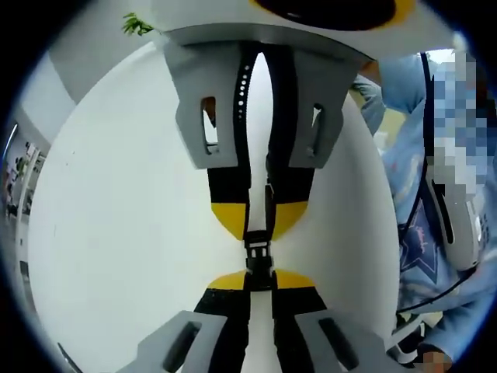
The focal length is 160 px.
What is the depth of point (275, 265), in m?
0.124
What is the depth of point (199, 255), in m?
0.127
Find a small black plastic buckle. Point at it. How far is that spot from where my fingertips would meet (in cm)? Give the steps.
Where the fingertips would meet: at (252, 258), depth ≈ 12.4 cm
Small black plastic buckle: at (258, 280), depth ≈ 11.6 cm
Ahead = object depth − fingertip depth = 11.6 − 12.4 = -0.8 cm
Right of the fingertips ≈ 0.4 cm
Down from the fingertips ≈ 1.6 cm
Total distance = √(ahead² + right² + down²) = √((-0.8)² + 0.4² + 1.6²) = 1.8 cm
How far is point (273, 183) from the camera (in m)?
0.087
